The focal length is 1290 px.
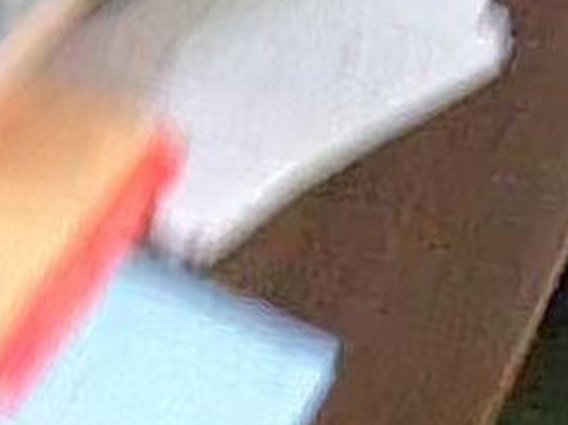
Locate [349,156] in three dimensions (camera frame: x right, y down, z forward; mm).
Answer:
(30, -26, 609)

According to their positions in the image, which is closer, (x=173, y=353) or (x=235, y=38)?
(x=173, y=353)

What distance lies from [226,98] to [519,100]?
145mm

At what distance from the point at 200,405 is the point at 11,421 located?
0.247ft

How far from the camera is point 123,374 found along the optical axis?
513 millimetres

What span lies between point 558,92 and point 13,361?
0.299m

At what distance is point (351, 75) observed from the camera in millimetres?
639

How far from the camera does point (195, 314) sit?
0.536 metres

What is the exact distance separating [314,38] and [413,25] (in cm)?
5.1

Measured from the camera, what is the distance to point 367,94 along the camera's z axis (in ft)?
2.078

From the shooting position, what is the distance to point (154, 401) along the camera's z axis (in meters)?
0.508

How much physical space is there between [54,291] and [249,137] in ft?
0.412

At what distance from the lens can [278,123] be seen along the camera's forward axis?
614mm

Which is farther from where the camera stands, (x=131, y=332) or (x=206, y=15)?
(x=206, y=15)

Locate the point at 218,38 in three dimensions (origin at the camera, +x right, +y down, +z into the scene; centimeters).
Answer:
(-3.2, -8.6, 63.7)

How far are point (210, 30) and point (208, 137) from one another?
0.222ft

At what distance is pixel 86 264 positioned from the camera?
0.546 meters

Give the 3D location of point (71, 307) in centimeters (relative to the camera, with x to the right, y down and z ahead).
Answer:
(-8.9, 4.0, 53.7)

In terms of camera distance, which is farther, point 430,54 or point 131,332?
point 430,54

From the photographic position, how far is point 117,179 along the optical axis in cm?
56.8

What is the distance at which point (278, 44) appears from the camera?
64.4 centimetres
